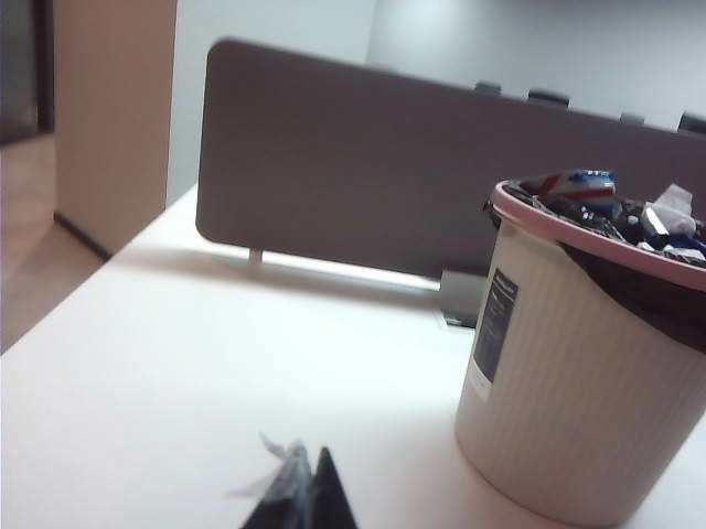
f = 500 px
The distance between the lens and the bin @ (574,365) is 1.3ft.
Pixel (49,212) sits 9.1ft from the camera.
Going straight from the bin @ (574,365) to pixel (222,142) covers 2.0ft.
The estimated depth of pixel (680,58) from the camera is 11.3ft.
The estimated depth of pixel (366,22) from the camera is 7.8ft.
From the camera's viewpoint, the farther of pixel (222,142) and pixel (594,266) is pixel (222,142).
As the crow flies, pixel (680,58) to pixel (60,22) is 12.3ft.
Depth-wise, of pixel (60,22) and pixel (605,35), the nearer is pixel (60,22).
